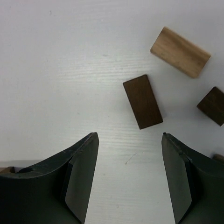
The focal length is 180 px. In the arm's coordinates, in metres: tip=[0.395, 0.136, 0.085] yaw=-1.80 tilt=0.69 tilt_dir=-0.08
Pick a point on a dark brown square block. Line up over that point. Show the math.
Dark brown square block: pixel (218, 105)
Spot straight below the gripper: (137, 118)
Offset right in the image ≈ 0.089 m
Offset up in the image ≈ 0.017 m
Image right, in the arm's axes = (cos(yaw), sin(yaw)) = (cos(-1.80), sin(-1.80)) = (-0.227, -0.974)
Image up, in the arm's axes = (-sin(yaw), cos(yaw)) = (0.974, -0.227)
Move = offset right × image right + offset up × image up = 0.089 × (-0.227, -0.974) + 0.017 × (0.974, -0.227) = (-0.004, -0.091) m
Goal = tip + move = (0.395, 0.136) + (-0.004, -0.091) = (0.391, 0.045) m
Length of the move = √((-0.004)² + (-0.091)²) = 0.091 m
Lined up already (within 0.02 m)? 0.091 ≥ 0.02, so no
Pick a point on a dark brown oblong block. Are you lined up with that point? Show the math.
Dark brown oblong block: pixel (142, 100)
Spot straight below the gripper: (137, 118)
Offset right in the image ≈ 0.005 m
Offset up in the image ≈ 0.021 m
Image right, in the arm's axes = (cos(yaw), sin(yaw)) = (cos(-1.80), sin(-1.80)) = (-0.227, -0.974)
Image up, in the arm's axes = (-sin(yaw), cos(yaw)) = (0.974, -0.227)
Move = offset right × image right + offset up × image up = 0.005 × (-0.227, -0.974) + 0.021 × (0.974, -0.227) = (0.019, -0.010) m
Goal = tip + move = (0.395, 0.136) + (0.019, -0.010) = (0.414, 0.126) m
Length of the move = √(0.019² + (-0.010)²) = 0.021 m
Lined up (within 0.02 m)? 0.021 ≥ 0.02, so no
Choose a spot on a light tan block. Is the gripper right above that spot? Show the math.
Light tan block: pixel (180, 52)
Spot straight below the gripper: (137, 118)
Offset right in the image ≈ 0.047 m
Offset up in the image ≈ 0.075 m
Image right, in the arm's axes = (cos(yaw), sin(yaw)) = (cos(-1.80), sin(-1.80)) = (-0.227, -0.974)
Image up, in the arm's axes = (-sin(yaw), cos(yaw)) = (0.974, -0.227)
Move = offset right × image right + offset up × image up = 0.047 × (-0.227, -0.974) + 0.075 × (0.974, -0.227) = (0.062, -0.063) m
Goal = tip + move = (0.395, 0.136) + (0.062, -0.063) = (0.457, 0.073) m
Length of the move = √(0.062² + (-0.063)²) = 0.088 m
Lined up (within 0.02 m)? 0.088 ≥ 0.02, so no
